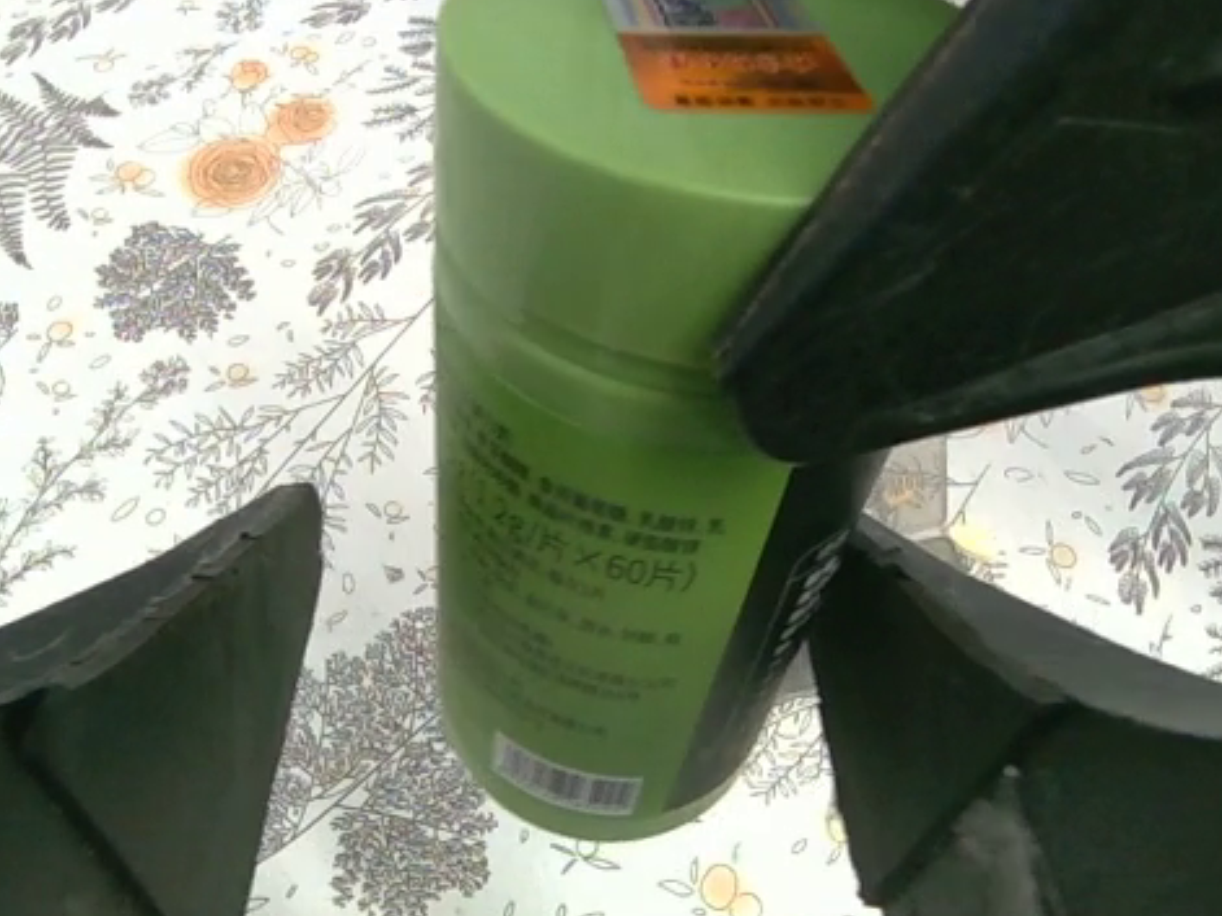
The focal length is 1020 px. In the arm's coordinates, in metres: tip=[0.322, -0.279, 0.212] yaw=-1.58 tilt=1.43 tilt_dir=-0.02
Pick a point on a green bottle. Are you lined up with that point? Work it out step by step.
Green bottle: pixel (655, 89)
Where the gripper would land if it went straight down: (551, 514)
Offset right in the image ≈ 0.004 m
Offset up in the image ≈ -0.004 m
Image right, in the arm's axes = (cos(yaw), sin(yaw)) = (cos(-1.58), sin(-1.58)) = (-0.009, -1.000)
Image up, in the arm's axes = (-sin(yaw), cos(yaw)) = (1.000, -0.009)
Move = offset right × image right + offset up × image up = 0.004 × (-0.009, -1.000) + (-0.004) × (1.000, -0.009) = (-0.004, -0.004) m
Goal = tip + move = (0.322, -0.279) + (-0.004, -0.004) = (0.318, -0.283) m
Length of the move = √((-0.004)² + (-0.004)²) = 0.006 m
Lined up (within 0.02 m)? 0.006 < 0.02, so yes
